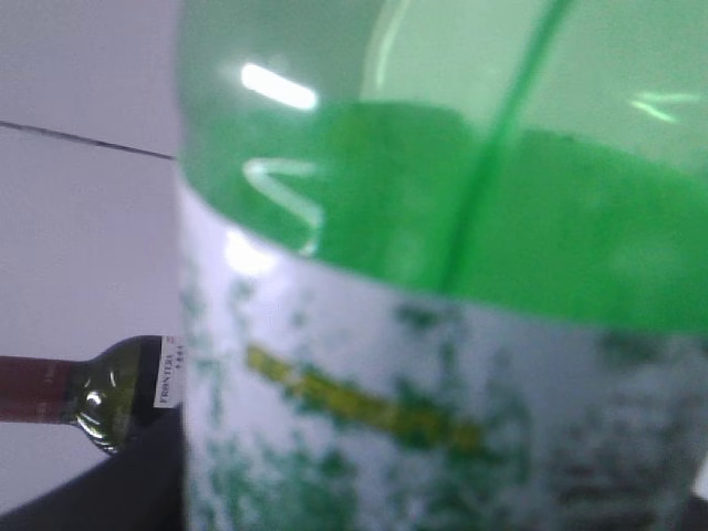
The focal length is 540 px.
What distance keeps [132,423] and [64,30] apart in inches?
9.81

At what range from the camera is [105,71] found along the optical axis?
1.162 feet

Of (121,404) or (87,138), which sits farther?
(87,138)

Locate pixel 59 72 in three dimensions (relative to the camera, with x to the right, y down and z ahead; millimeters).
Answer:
(-189, -112, 347)

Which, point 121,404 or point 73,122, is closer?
point 121,404

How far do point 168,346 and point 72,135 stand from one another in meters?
0.19

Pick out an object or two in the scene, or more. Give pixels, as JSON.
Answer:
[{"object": "sprite", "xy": [443, 278]}]

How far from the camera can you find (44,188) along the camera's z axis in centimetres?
37.0

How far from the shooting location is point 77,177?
37.3 cm

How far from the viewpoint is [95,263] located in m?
0.40

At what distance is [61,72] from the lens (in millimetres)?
348

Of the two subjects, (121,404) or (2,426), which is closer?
(121,404)

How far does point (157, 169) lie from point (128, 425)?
0.20 m

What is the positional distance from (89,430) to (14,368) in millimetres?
45

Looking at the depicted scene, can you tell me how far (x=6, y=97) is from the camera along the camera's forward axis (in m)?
0.34

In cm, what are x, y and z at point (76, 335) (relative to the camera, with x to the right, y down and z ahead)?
(-21.1, 6.5, 41.1)

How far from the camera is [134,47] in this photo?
354 mm

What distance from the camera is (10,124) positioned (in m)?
0.35
